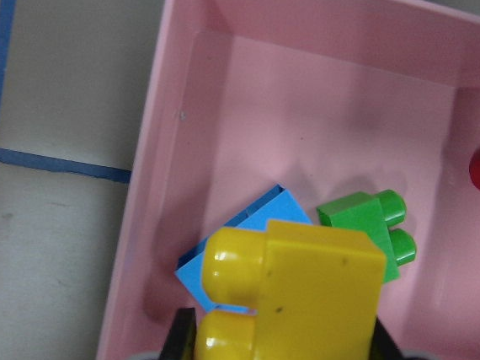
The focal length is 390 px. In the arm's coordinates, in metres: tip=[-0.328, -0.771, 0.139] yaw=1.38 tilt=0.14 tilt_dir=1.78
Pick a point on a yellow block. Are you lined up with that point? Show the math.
Yellow block: at (293, 303)
Spot straight below the gripper: (278, 323)
Error right in the image ≈ -0.002 m
Error up in the image ≈ 0.022 m
Image right, in the arm's axes = (cos(yaw), sin(yaw)) = (cos(1.38), sin(1.38)) = (0.190, 0.982)
Image up, in the arm's axes = (-sin(yaw), cos(yaw)) = (-0.982, 0.190)
Move = error right * image right + error up * image up = -0.002 * (0.190, 0.982) + 0.022 * (-0.982, 0.190) = (-0.022, 0.002) m
Goal = tip + move = (-0.328, -0.771) + (-0.022, 0.002) = (-0.350, -0.769) m
Length of the move = sqrt((-0.022)^2 + 0.002^2) = 0.022 m
Lined up (within 0.02 m)? 0.022 >= 0.02, so no
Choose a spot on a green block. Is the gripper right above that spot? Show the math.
Green block: at (372, 223)
Spot straight below the gripper: (278, 323)
Error right in the image ≈ 0.089 m
Error up in the image ≈ 0.020 m
Image right, in the arm's axes = (cos(yaw), sin(yaw)) = (cos(1.38), sin(1.38)) = (0.190, 0.982)
Image up, in the arm's axes = (-sin(yaw), cos(yaw)) = (-0.982, 0.190)
Move = error right * image right + error up * image up = 0.089 * (0.190, 0.982) + 0.020 * (-0.982, 0.190) = (-0.003, 0.091) m
Goal = tip + move = (-0.328, -0.771) + (-0.003, 0.091) = (-0.331, -0.680) m
Length of the move = sqrt((-0.003)^2 + 0.091^2) = 0.091 m
Lined up (within 0.02 m)? 0.091 >= 0.02, so no
